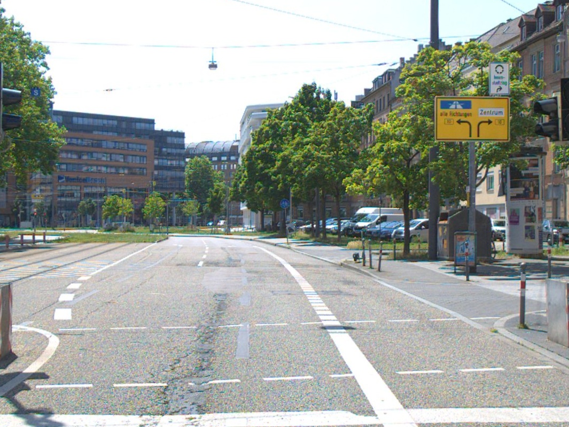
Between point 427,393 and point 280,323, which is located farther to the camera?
point 280,323

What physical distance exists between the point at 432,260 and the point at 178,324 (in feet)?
62.9

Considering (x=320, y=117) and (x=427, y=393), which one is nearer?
(x=427, y=393)

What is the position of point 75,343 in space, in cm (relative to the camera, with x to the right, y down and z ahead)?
(-259, 154, 1067)

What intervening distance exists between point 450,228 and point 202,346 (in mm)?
20968

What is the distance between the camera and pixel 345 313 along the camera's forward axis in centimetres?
1423

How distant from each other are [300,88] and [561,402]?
59.3 metres

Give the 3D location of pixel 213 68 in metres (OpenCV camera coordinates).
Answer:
(-3.93, -7.62, 47.65)

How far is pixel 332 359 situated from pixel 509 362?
1.94 metres

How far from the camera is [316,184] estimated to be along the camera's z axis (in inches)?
2332

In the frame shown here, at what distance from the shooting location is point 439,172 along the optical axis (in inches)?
1100

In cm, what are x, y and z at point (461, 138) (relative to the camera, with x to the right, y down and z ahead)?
(521, -211, 2528)

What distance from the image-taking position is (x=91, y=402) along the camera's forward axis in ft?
24.2

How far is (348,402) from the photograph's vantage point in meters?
7.32

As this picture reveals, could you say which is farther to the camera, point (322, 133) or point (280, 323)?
point (322, 133)

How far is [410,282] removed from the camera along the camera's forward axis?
22.5m

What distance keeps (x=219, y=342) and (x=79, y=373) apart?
2.52 meters

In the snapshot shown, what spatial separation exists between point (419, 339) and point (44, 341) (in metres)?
4.82

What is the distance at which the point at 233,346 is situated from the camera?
10.7m

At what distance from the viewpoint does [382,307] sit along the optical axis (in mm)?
15162

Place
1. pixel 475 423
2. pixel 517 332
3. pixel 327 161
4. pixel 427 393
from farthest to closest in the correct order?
pixel 327 161, pixel 517 332, pixel 427 393, pixel 475 423

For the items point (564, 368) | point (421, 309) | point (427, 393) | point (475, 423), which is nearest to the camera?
point (475, 423)

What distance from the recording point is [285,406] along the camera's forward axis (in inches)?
284
